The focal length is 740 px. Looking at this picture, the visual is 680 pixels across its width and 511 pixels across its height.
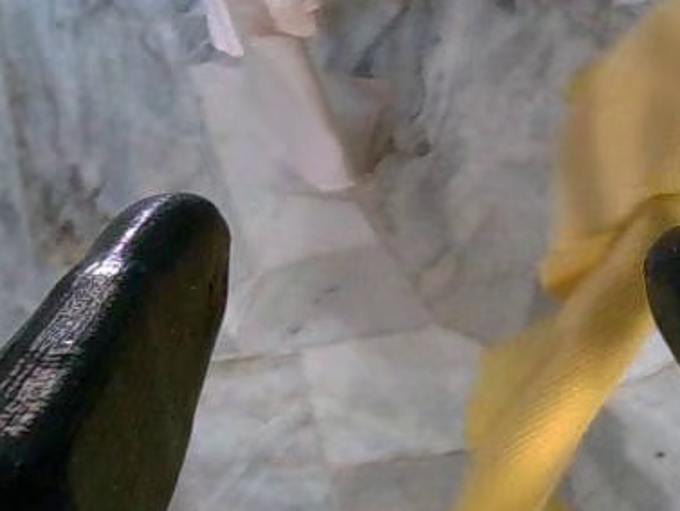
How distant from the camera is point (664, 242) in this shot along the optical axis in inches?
3.77

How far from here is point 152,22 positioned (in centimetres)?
117.9

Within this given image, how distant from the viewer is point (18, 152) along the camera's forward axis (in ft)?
3.743

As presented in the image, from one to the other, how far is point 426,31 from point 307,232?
356 millimetres

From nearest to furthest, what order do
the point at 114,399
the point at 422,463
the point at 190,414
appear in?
the point at 114,399
the point at 190,414
the point at 422,463

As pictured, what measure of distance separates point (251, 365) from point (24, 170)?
0.487m

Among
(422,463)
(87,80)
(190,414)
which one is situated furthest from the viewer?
(87,80)

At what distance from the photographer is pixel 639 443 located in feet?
2.592

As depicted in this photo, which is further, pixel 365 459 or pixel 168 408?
pixel 365 459

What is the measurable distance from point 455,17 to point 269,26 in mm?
553

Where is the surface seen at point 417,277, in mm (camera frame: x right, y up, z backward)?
(97, -26, -910)

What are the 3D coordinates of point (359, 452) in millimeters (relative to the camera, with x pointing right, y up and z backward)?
(25, -223, -859)

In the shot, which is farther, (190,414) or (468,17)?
(468,17)

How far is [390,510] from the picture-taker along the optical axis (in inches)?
32.77

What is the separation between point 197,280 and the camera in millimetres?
92

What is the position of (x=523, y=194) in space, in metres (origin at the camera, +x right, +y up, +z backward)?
(0.235, 0.078, -0.917)

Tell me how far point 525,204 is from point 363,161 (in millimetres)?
228

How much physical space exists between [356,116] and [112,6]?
0.490 meters

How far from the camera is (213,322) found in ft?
0.336

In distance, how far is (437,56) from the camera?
103.4 cm

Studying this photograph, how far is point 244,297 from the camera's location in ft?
3.133

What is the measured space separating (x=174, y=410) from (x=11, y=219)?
3.637 ft

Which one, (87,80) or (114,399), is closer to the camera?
(114,399)
